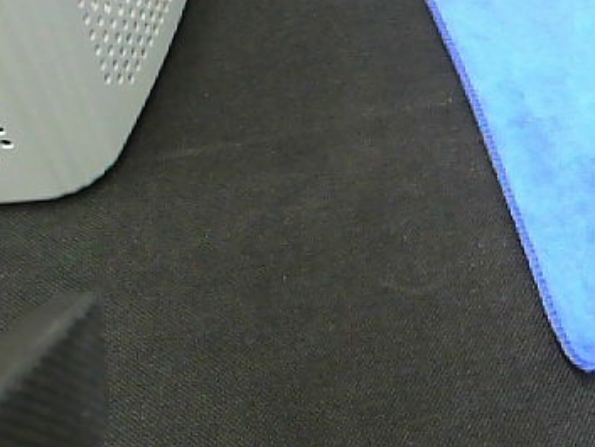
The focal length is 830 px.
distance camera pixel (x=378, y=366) about 0.386 meters
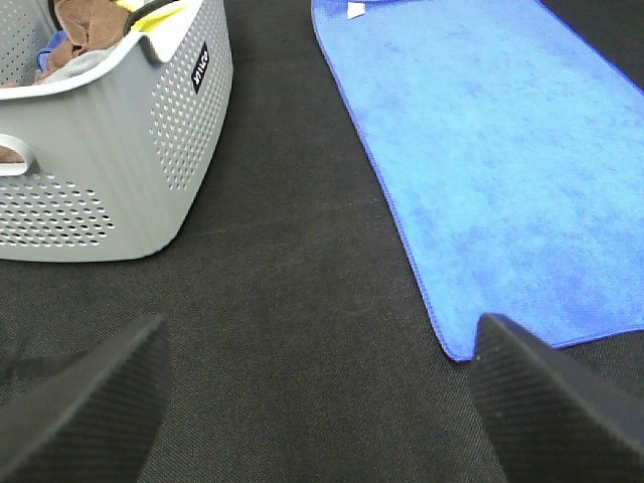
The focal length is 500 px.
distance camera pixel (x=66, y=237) about 0.395 meters
